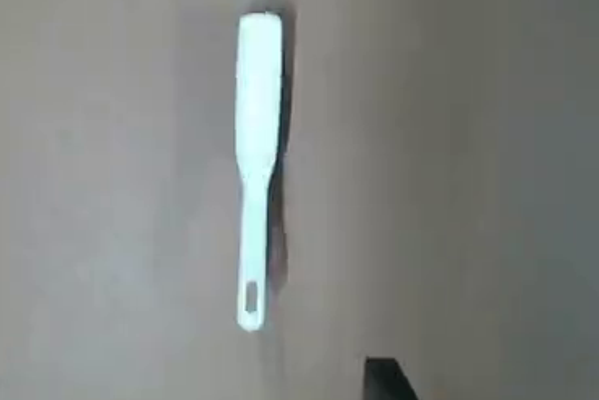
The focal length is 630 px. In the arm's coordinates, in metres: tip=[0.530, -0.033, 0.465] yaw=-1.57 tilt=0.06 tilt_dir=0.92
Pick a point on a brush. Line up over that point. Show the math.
Brush: at (254, 164)
Spot straight below the gripper: (239, 173)
Error right in the picture ≈ 0.015 m
Error up in the picture ≈ 0.014 m
Picture right, in the arm's axes = (cos(yaw), sin(yaw)) = (cos(-1.57), sin(-1.57)) = (0.001, -1.000)
Picture up, in the arm's axes = (-sin(yaw), cos(yaw)) = (1.000, 0.001)
Move = error right × picture right + error up × picture up = 0.015 × (0.001, -1.000) + 0.014 × (1.000, 0.001) = (0.014, -0.015) m
Target = tip + move = (0.530, -0.033) + (0.014, -0.015) = (0.544, -0.048) m
Length of the move = √(0.014² + (-0.015)²) = 0.021 m
Lined up already (within 0.02 m)? 0.021 ≥ 0.02, so no
